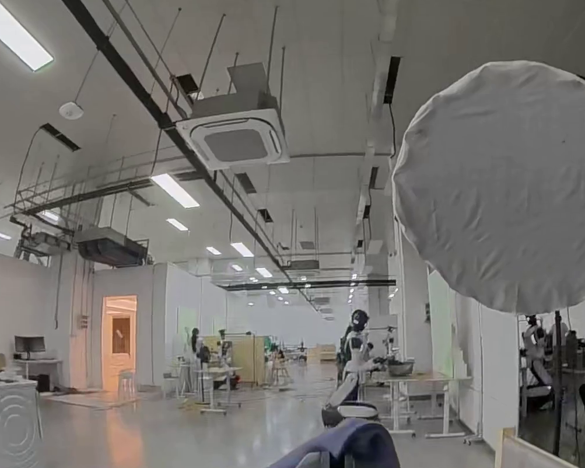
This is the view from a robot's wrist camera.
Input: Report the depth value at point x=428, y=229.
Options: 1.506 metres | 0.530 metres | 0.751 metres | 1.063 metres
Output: 1.063 metres
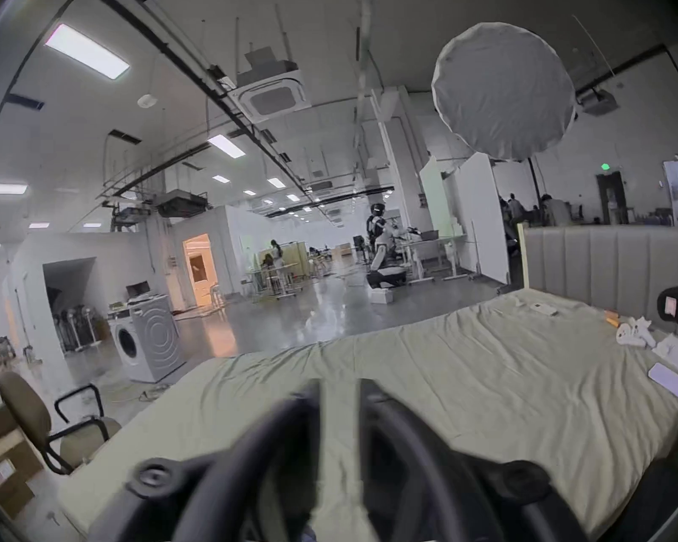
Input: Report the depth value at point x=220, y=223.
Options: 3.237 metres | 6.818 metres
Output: 6.818 metres
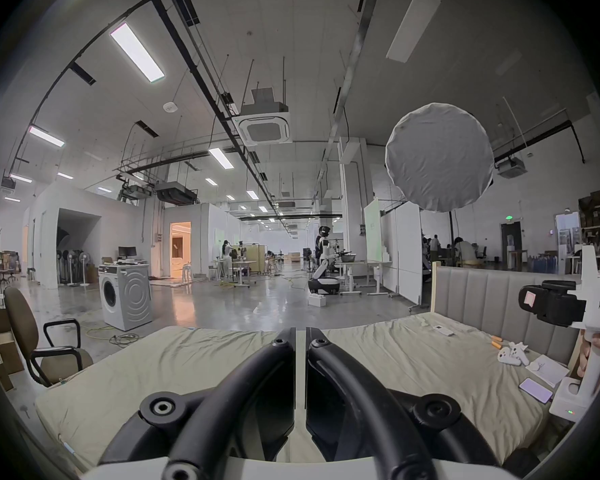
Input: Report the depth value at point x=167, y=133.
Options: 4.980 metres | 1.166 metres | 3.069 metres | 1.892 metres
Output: 4.980 metres
